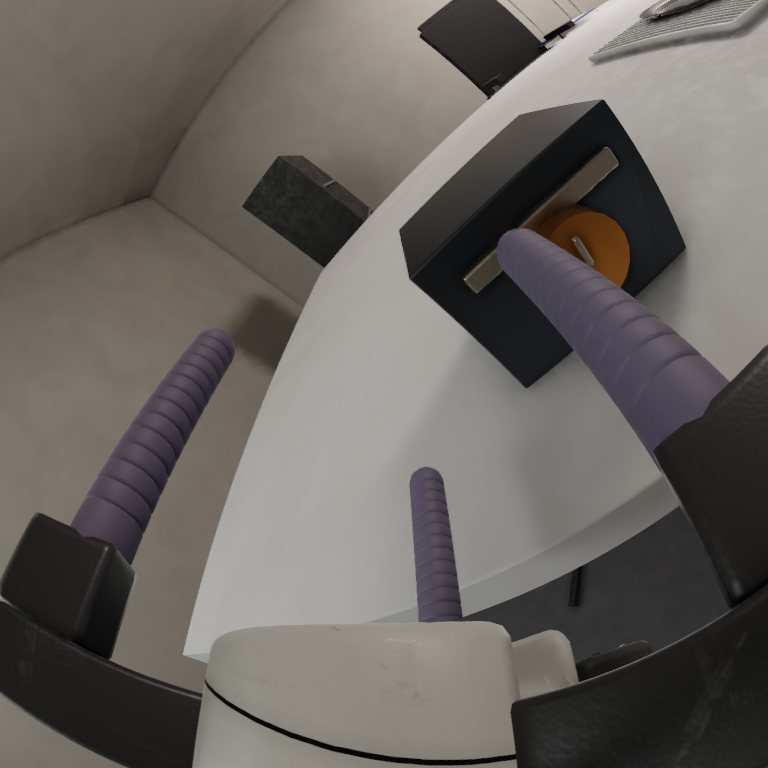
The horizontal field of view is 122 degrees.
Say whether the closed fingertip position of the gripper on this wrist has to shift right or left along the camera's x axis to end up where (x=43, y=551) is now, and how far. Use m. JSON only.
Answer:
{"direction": "left", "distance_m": 0.070}

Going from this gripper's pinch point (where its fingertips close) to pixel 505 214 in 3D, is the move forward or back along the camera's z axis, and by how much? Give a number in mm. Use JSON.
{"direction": "forward", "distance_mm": 19}

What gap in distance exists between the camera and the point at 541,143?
5.73 inches

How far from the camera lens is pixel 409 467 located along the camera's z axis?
0.281 metres

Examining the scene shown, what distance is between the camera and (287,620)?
279mm

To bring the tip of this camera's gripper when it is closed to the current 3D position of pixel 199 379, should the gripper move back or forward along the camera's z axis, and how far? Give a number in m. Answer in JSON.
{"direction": "back", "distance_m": 0.039}

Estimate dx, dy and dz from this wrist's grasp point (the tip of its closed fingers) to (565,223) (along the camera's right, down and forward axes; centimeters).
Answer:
(8.2, -6.6, -0.3)

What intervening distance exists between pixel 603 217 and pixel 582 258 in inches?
0.92

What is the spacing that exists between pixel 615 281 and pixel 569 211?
44mm

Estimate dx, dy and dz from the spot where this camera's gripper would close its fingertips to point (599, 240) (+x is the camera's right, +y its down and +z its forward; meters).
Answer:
(0.103, -0.062, 0.000)

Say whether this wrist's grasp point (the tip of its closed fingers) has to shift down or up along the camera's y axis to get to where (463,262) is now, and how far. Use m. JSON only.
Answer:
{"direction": "up", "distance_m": 0.056}

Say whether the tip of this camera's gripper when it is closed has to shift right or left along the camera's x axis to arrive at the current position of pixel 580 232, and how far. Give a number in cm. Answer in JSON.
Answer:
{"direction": "right", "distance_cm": 9.1}

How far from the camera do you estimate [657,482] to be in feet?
0.408

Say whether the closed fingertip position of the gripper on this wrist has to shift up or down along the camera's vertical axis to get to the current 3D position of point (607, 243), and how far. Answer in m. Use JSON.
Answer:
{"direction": "up", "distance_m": 0.061}

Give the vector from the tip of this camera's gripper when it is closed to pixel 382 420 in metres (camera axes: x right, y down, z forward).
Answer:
(-0.002, 0.044, 0.222)

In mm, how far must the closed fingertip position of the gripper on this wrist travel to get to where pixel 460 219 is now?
94

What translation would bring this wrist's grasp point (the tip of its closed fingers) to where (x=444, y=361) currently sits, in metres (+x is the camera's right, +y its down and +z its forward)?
(0.056, -0.014, 0.191)

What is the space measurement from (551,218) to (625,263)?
4.6cm

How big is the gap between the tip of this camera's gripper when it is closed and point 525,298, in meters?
0.100

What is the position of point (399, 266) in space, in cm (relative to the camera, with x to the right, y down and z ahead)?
(3.0, -22.5, 66.1)
